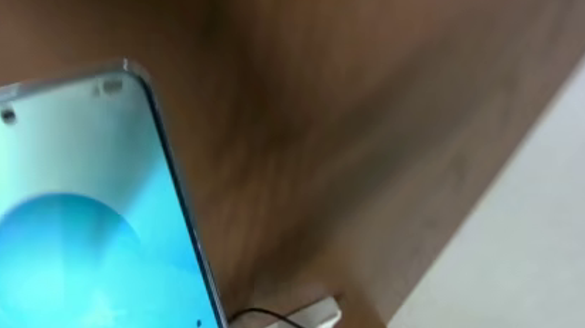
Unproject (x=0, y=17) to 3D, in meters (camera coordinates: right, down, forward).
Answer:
(-0.103, -0.052, 0.158)

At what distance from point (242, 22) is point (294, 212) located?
0.203 meters

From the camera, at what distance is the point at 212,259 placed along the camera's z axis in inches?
14.86

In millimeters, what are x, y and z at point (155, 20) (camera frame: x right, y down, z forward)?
(-56, -59, 190)

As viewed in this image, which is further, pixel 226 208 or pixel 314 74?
pixel 226 208

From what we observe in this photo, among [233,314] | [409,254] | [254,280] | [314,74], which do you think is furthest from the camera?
[409,254]

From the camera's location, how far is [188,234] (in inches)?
4.73

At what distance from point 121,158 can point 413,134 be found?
0.298 metres

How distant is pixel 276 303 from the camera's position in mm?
552

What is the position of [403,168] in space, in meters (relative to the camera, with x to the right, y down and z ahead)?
(0.098, 0.005, 0.419)

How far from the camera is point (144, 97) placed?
11.1 cm

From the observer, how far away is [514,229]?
0.588 metres

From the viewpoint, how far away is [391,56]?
0.934 ft

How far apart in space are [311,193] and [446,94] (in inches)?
4.92

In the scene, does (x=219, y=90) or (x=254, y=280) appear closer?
(x=219, y=90)

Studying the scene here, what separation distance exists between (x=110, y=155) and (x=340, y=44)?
17.1 centimetres

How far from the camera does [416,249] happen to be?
0.656 m

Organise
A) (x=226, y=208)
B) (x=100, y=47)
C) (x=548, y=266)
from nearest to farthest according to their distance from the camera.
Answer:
(x=100, y=47) < (x=226, y=208) < (x=548, y=266)

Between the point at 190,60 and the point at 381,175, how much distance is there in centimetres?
23.9

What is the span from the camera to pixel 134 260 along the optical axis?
11.9cm

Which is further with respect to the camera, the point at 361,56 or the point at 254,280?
the point at 254,280

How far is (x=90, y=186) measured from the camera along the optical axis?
0.113m

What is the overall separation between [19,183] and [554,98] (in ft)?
1.560
